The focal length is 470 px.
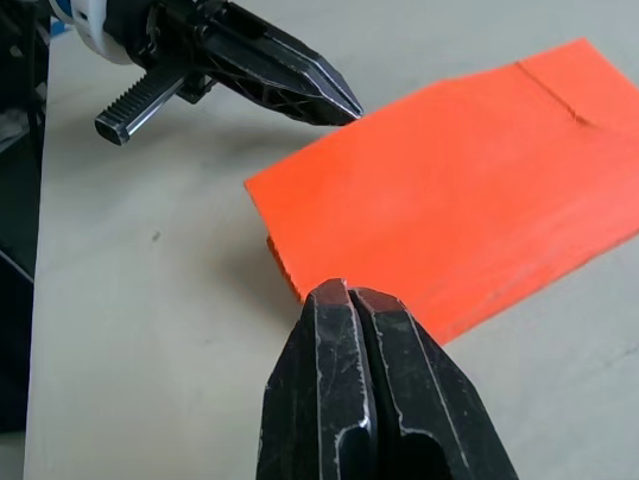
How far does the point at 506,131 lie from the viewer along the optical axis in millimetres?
165

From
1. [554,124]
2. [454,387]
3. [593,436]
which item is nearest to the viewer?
[454,387]

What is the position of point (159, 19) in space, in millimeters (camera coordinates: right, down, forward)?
(-67, -93, 195)

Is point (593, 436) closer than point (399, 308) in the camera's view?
No

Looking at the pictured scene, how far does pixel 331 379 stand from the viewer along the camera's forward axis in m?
0.062

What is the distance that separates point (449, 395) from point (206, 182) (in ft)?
0.616

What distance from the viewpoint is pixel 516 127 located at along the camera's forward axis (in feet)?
0.543

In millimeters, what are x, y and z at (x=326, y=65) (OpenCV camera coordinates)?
(3, -73, 195)

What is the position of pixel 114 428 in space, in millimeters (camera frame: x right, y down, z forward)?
(-71, 66, 160)

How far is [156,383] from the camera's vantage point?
0.168m

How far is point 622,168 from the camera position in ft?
0.525

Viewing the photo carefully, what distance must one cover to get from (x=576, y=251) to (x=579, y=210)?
1.5 centimetres

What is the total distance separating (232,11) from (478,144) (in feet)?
0.397

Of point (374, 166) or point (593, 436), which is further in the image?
point (374, 166)

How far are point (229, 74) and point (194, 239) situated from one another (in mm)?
74

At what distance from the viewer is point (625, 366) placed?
133 millimetres

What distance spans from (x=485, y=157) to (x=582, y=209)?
36 millimetres

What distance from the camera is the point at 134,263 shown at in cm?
20.6

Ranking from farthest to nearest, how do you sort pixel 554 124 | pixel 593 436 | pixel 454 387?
pixel 554 124, pixel 593 436, pixel 454 387

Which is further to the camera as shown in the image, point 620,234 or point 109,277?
point 109,277

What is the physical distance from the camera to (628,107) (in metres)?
0.177

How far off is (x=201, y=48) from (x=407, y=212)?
114 mm

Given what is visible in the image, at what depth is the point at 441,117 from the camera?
0.175 meters
